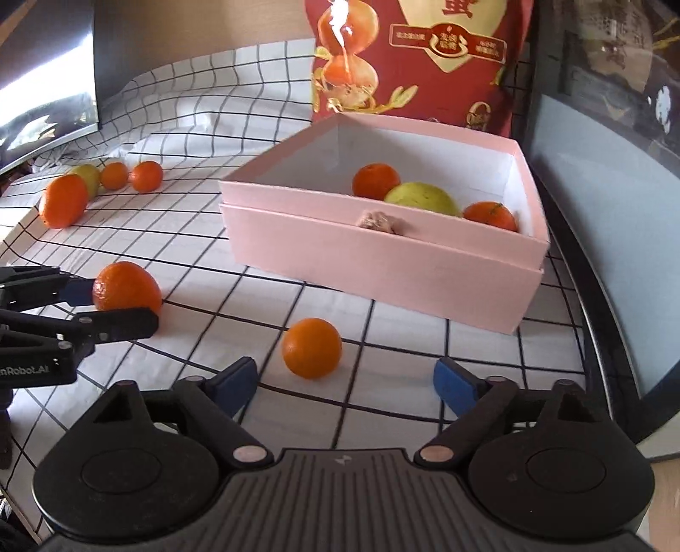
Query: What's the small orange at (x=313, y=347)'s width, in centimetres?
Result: around 2.9 centimetres
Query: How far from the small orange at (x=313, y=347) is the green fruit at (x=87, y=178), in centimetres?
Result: around 44.9 centimetres
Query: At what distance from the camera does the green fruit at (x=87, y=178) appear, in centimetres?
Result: around 33.3 centimetres
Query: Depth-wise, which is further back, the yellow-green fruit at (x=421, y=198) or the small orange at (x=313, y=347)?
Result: the yellow-green fruit
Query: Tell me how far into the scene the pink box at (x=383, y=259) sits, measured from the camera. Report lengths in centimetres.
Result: around 17.5 centimetres
